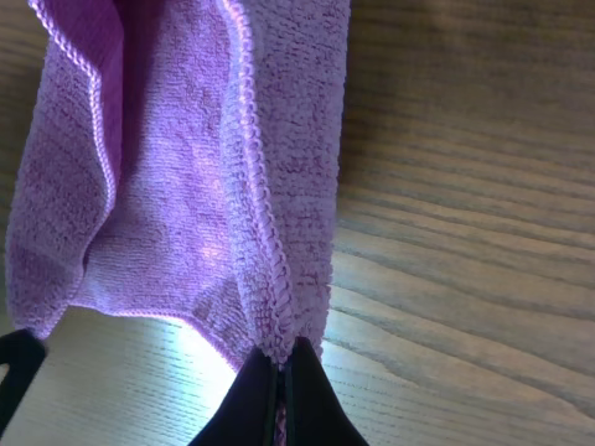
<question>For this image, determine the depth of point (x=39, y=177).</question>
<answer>18.2 cm.</answer>
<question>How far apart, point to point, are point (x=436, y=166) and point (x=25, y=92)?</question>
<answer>Roughly 20.2 cm.</answer>
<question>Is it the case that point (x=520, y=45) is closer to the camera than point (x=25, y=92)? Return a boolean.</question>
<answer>true</answer>
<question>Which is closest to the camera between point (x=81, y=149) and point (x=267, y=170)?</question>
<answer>That would be point (x=267, y=170).</answer>
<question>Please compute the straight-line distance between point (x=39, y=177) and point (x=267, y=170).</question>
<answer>It's about 13.5 cm.</answer>
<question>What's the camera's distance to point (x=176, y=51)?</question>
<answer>Estimated at 17.0 cm.</answer>
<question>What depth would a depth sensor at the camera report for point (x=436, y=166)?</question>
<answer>17.3 cm from the camera.</answer>
